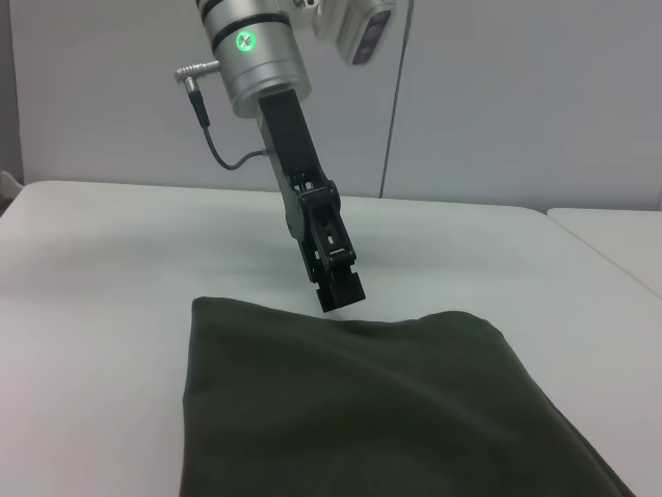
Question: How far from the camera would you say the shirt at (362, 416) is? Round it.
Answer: 36 cm

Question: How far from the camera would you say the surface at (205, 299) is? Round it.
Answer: 48 cm

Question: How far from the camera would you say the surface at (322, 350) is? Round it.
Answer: 42 cm

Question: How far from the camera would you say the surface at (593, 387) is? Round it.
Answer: 43 cm

